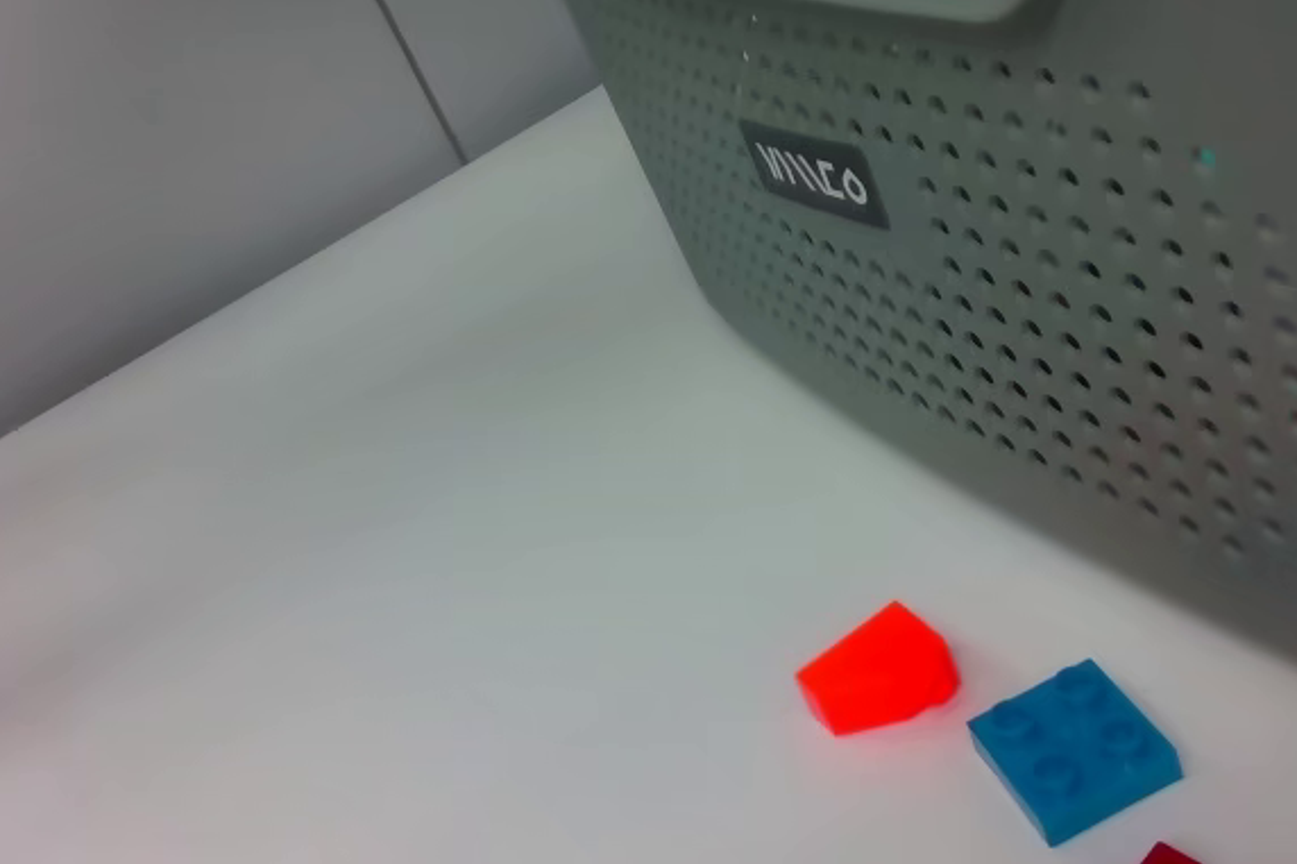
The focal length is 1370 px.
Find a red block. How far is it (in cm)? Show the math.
Position in the image: (887, 672)
Edge pixels: (823, 722), (939, 635)
Size in the image = √((939 − 823)² + (722 − 635)²) = 145 px
Physical size ≈ 3.3 cm
Distance from the camera = focal length × physical size ÷ size in the image = 1370 × 3.3 ÷ 145 = 31.2 cm
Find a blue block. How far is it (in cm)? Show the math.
Position in the image: (1075, 751)
Edge pixels: (1007, 785), (1140, 713)
Size in the image = √((1140 − 1007)² + (785 − 713)²) = 151 px
Physical size ≈ 3.1 cm
Distance from the camera = focal length × physical size ÷ size in the image = 1370 × 3.1 ÷ 151 = 28.1 cm
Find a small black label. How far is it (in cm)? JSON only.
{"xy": [817, 173], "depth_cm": 31.7}
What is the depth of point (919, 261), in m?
0.302
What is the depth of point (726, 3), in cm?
30.6
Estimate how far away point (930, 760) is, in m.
0.308
